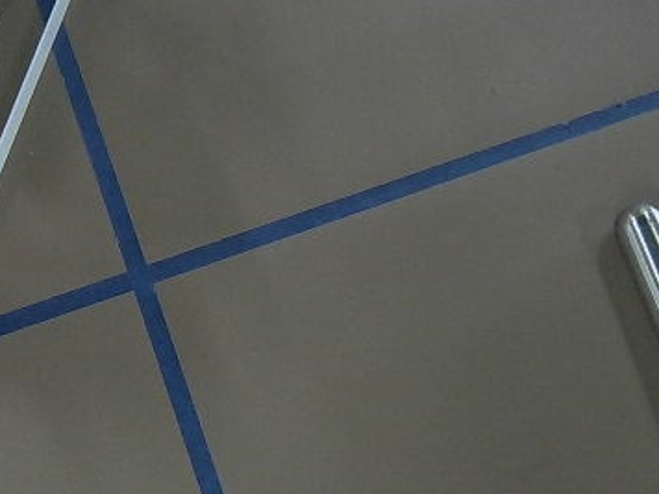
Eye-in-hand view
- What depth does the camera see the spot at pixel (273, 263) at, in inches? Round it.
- 17 in
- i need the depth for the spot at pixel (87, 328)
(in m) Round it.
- 0.42 m
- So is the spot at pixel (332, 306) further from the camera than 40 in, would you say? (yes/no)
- No
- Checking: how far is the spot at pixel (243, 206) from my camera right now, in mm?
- 434 mm
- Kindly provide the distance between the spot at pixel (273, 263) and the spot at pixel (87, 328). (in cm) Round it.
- 10 cm
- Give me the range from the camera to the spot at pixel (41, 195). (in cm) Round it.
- 43 cm
